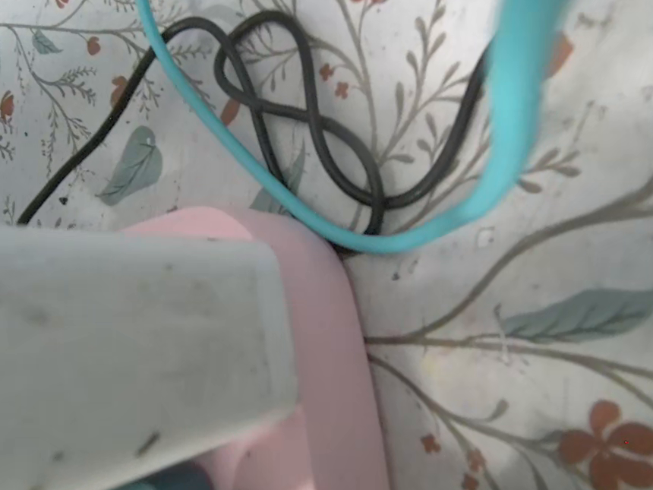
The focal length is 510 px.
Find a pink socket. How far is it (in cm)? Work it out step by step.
Position in the image: (321, 394)
Edge pixels: (203, 467), (381, 427)
Size in pixels = sqrt((381 - 203)**2 + (467 - 427)**2) = 182 px
Real size ~ 3.6 cm
Distance = focal length * real size / size in pixels = 510 * 3.6 / 182 = 10.1 cm
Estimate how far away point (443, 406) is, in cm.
10.8
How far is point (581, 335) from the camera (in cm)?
9.5
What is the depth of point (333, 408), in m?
0.10
